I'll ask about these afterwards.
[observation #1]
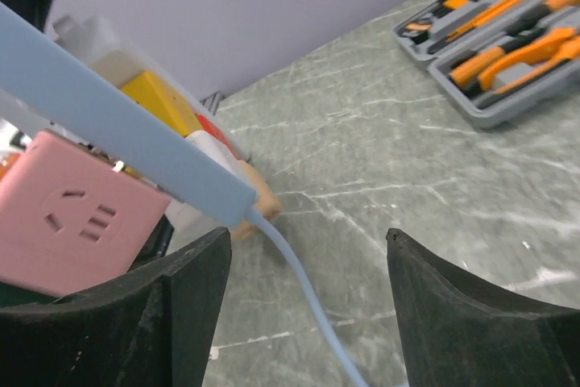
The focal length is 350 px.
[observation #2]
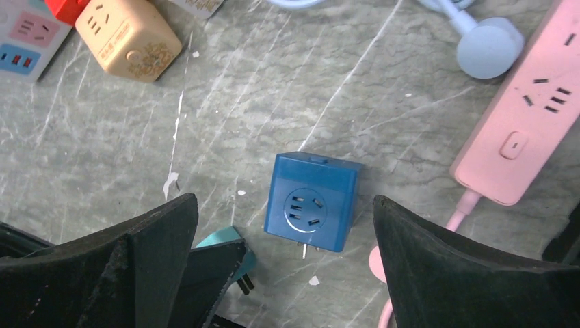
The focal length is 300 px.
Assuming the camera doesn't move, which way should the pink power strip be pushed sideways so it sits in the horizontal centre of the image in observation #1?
Right
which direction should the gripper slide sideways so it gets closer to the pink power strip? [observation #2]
Right
